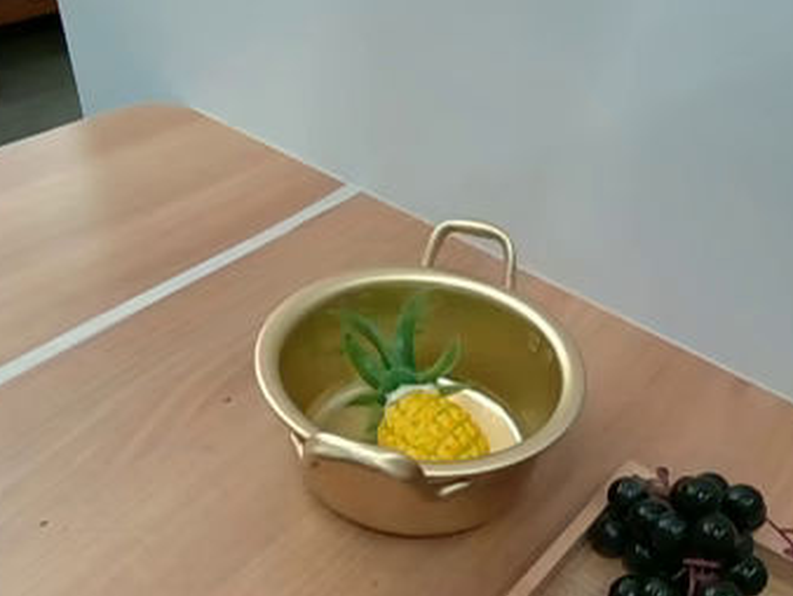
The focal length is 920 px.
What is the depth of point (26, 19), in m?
2.38
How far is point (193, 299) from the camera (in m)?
0.59
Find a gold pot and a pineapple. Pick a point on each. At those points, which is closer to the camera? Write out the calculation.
Gold pot: pixel (519, 369), depth ≈ 52.4 cm
Pineapple: pixel (421, 425), depth ≈ 45.0 cm
Comparison: 45.0 < 52.4
Closer: pineapple
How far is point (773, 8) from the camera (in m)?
0.48
